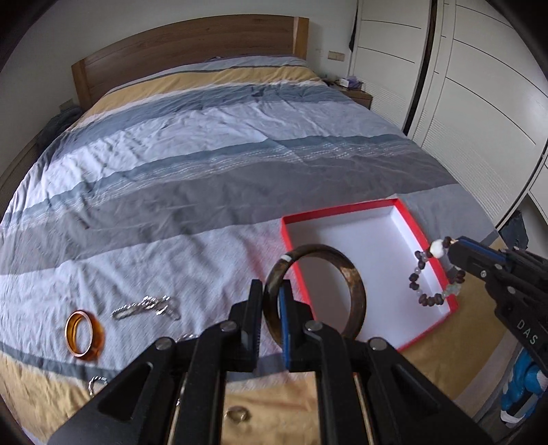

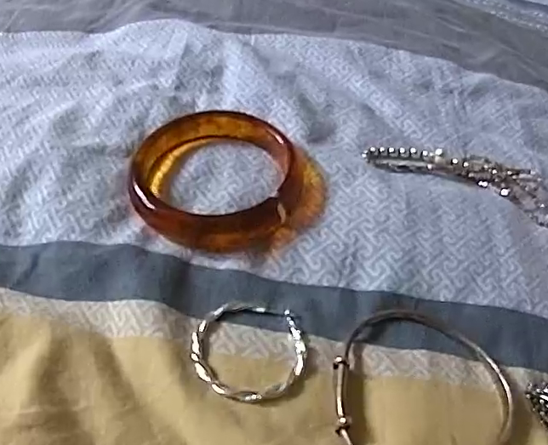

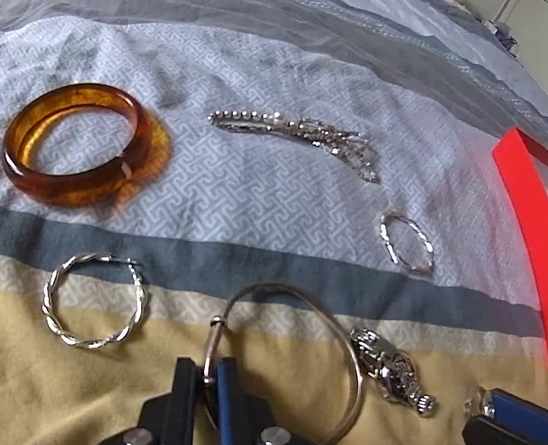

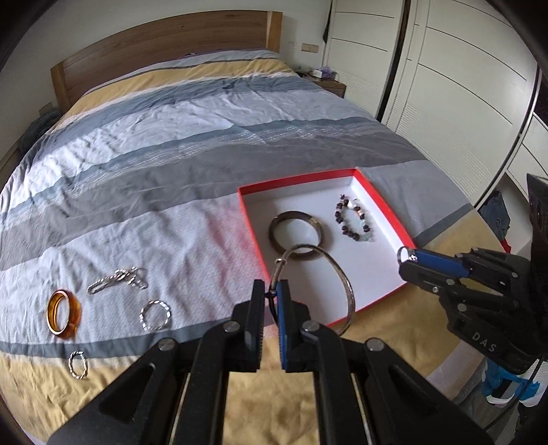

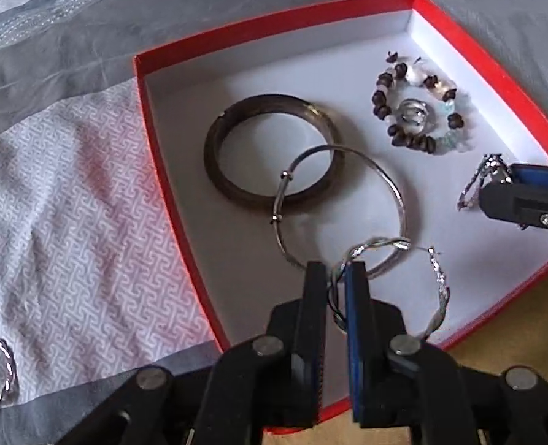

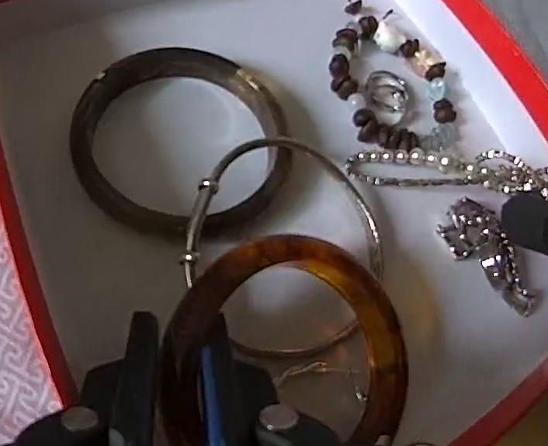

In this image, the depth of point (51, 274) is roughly 12.9 centimetres.
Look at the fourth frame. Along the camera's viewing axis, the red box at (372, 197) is 30.8 centimetres out.
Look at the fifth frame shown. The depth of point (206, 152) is 19.6 centimetres.
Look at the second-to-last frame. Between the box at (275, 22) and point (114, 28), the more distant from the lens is point (114, 28).
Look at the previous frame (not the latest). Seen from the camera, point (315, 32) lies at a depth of 22.5 centimetres.
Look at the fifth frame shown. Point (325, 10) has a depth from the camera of 21.5 centimetres.
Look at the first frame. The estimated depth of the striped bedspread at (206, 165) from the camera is 41.2 centimetres.
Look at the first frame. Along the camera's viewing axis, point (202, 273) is 25.7 centimetres out.
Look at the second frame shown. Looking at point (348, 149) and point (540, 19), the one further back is point (540, 19).
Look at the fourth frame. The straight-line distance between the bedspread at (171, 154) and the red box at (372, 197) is 40.7 centimetres.
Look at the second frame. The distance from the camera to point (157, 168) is 22.7 centimetres.
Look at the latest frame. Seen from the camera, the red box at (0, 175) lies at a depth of 10.8 centimetres.
